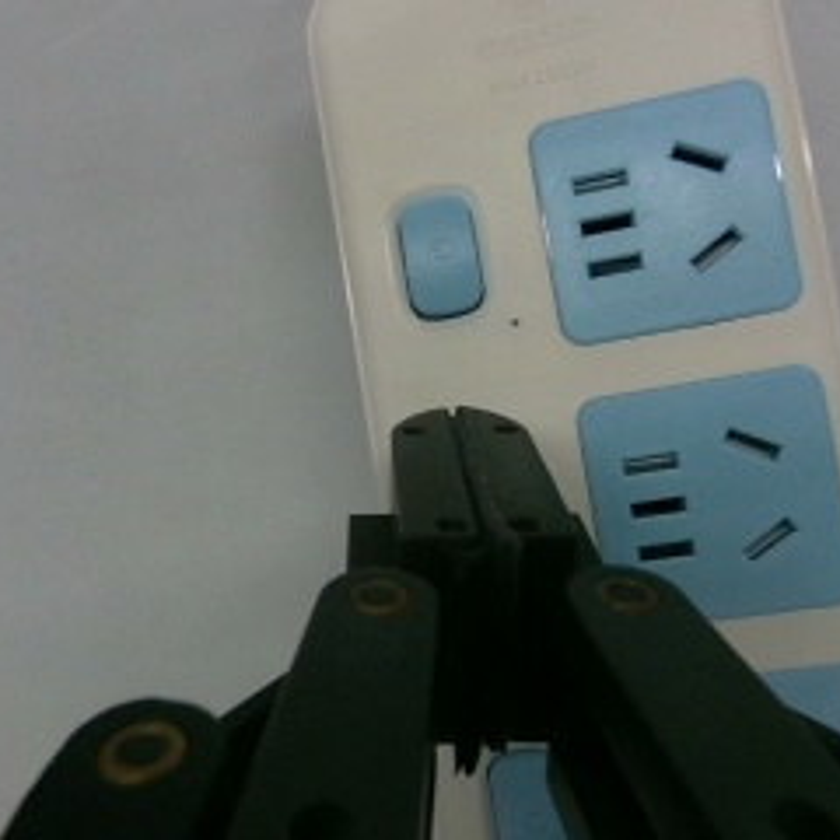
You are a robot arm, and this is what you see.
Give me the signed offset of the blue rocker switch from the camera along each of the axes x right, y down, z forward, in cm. 0.7, -2.5, 11.5
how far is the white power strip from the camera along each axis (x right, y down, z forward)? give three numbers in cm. 3.4, -1.0, 11.1
